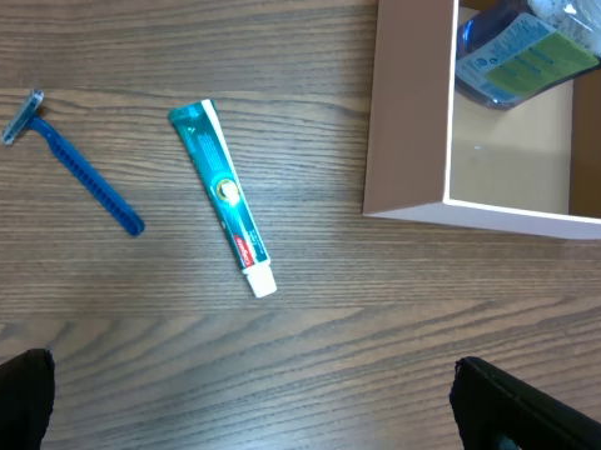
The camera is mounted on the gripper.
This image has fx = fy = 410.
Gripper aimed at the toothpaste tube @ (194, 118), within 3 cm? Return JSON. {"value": false}
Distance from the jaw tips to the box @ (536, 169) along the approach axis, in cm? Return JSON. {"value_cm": 25.4}
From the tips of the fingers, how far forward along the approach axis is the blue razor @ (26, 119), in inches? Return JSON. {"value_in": 7.9}
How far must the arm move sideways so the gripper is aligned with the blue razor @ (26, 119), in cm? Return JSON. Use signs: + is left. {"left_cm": 15.1}
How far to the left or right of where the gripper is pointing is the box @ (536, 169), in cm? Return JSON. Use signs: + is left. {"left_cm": -23.5}
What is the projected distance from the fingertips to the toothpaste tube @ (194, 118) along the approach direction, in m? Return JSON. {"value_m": 0.221}
